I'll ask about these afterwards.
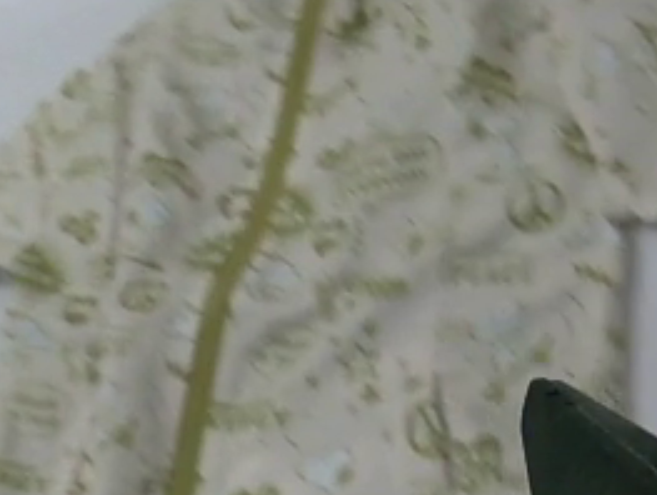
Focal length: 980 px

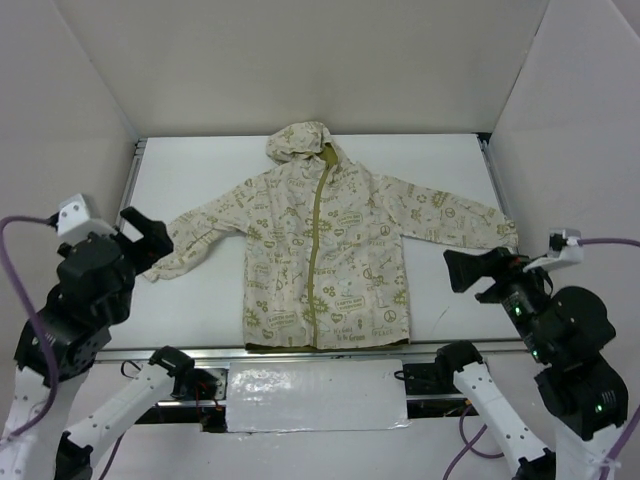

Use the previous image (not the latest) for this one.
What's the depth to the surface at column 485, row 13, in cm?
63.0
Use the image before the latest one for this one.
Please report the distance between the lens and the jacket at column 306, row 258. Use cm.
61.2
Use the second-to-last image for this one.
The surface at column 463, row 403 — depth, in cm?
52.0
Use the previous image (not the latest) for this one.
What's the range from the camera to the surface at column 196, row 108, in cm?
71.2
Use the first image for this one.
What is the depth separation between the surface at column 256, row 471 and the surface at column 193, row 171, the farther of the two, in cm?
12.4
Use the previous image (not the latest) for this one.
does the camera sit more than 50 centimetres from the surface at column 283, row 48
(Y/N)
Y.
